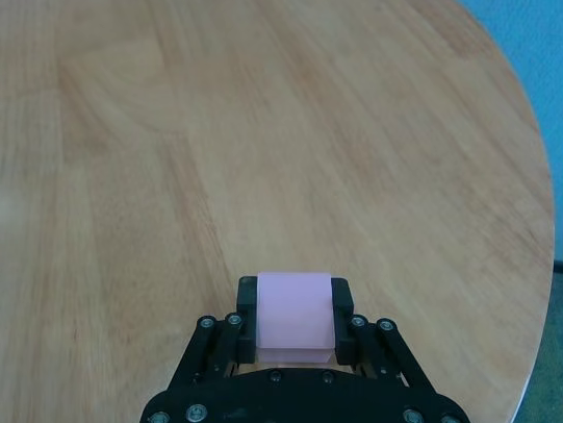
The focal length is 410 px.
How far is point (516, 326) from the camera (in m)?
0.184
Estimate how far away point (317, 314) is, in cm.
15.7
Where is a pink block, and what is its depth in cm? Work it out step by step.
Pixel: (296, 306)
Endpoints: (257, 317), (332, 317)
Size in pixels = 332 − 257 = 75 px
Actual size ≈ 2.9 cm
Distance = focal length × actual size / size in pixels = 410 × 2.9 / 75 = 15.9 cm
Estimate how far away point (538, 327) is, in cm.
18.3
